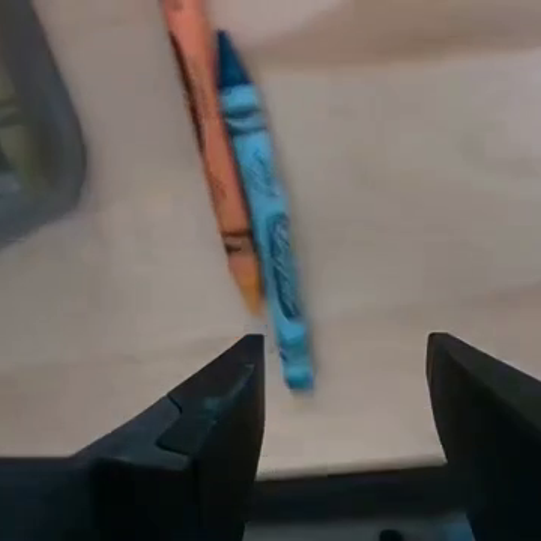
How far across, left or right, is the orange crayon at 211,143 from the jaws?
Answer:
For the orange crayon at 211,143: 3.5 centimetres to the left.
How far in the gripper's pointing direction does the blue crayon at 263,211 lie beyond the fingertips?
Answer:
Around 2.9 centimetres forward.
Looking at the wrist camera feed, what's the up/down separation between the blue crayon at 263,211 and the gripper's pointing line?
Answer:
2.7 centimetres up.
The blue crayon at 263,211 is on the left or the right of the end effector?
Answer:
From what I can see, left.
